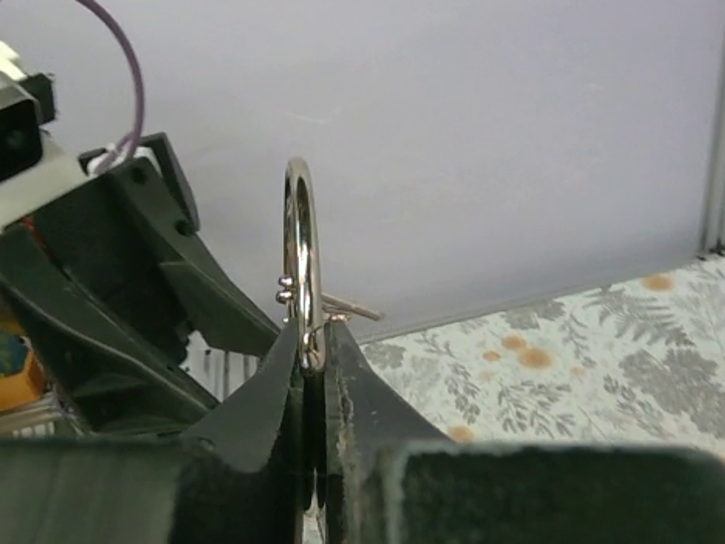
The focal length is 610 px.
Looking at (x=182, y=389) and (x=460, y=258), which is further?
(x=460, y=258)

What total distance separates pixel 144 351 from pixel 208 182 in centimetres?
59.2

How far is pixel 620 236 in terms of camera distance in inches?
37.39

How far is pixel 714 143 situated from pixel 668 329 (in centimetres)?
29.5

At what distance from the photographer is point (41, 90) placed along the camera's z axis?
0.25 m

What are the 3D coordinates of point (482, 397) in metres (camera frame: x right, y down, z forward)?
(0.145, 0.152, 0.753)

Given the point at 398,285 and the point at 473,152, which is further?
the point at 398,285

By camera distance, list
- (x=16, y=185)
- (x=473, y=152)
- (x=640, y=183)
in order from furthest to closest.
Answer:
(x=640, y=183), (x=473, y=152), (x=16, y=185)

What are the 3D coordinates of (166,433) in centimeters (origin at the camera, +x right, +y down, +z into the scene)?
(-8.3, 6.8, 25.3)

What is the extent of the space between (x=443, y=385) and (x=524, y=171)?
323mm

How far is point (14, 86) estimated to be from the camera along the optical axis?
24.3cm

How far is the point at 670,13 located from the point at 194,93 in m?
0.61

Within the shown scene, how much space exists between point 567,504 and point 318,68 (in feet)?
2.51

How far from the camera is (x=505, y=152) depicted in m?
0.85

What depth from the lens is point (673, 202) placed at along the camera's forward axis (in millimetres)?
935

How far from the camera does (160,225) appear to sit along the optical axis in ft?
0.90

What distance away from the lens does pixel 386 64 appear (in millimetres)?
759

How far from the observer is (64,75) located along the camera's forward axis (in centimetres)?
69.9

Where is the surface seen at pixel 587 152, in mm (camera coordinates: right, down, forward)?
(316, -168, 870)

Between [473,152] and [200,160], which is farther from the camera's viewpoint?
[473,152]

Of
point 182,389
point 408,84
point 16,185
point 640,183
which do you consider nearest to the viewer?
point 182,389

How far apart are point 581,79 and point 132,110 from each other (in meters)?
0.58

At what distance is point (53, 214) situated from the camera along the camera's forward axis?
0.26m
